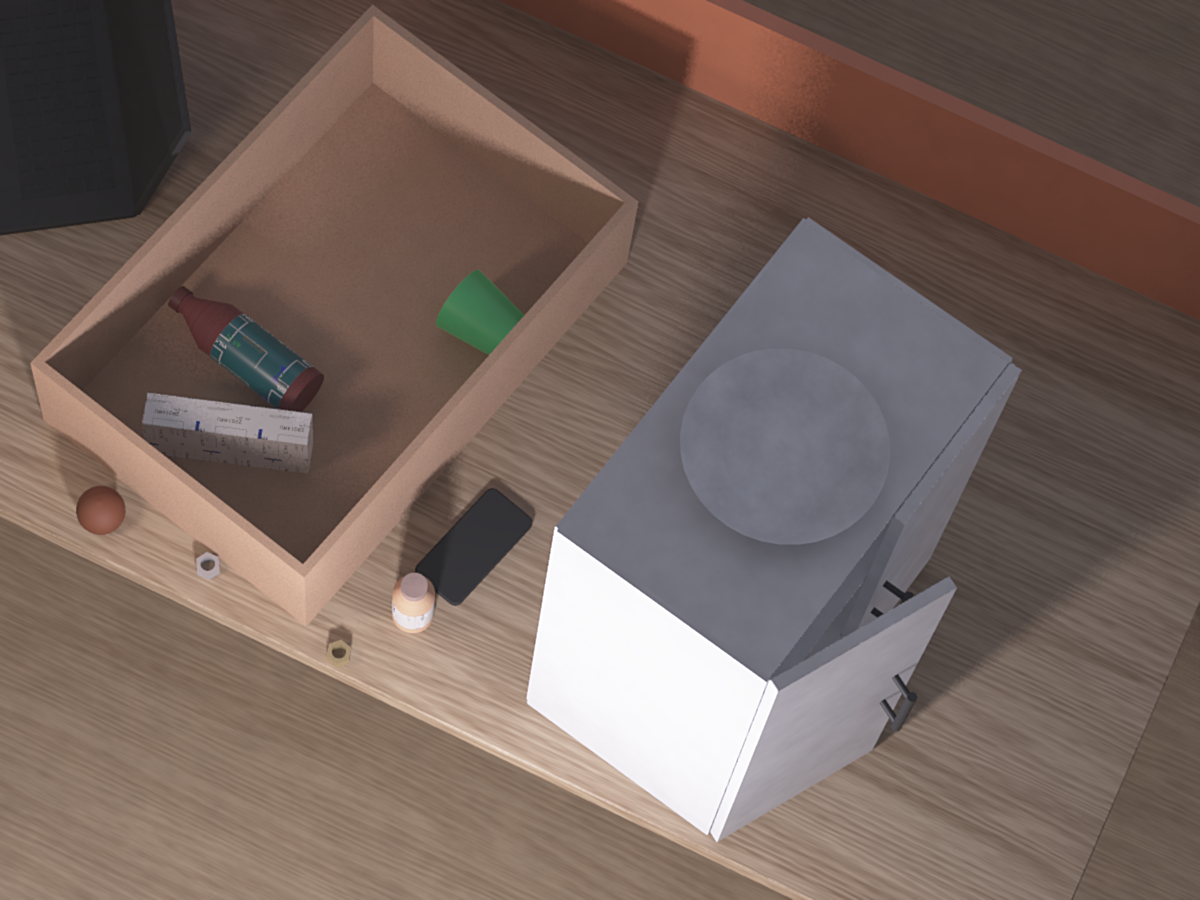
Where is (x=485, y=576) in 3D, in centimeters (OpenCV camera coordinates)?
(-13.3, 14.7, 379.7)

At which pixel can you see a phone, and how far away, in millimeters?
[474, 546], 3805 millimeters

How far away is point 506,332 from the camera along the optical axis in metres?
3.835

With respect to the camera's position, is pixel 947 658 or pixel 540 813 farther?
pixel 540 813

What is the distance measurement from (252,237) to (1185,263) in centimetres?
111.3

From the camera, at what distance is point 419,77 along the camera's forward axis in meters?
3.917

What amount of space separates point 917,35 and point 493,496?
4.367 ft

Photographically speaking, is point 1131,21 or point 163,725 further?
point 1131,21

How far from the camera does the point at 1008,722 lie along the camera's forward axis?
378.1 centimetres

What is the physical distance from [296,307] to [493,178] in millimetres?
294

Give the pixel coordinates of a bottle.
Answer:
(249, 351)

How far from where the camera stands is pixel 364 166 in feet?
13.060

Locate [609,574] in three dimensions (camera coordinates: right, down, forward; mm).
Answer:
(9, 122, 3217)

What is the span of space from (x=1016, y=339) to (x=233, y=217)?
953mm

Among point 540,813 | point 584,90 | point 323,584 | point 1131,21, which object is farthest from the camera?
point 1131,21

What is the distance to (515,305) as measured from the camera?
392.7 cm

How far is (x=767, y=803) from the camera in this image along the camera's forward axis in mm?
3670

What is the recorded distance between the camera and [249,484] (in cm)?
381.9

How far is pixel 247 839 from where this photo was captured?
4.307 metres
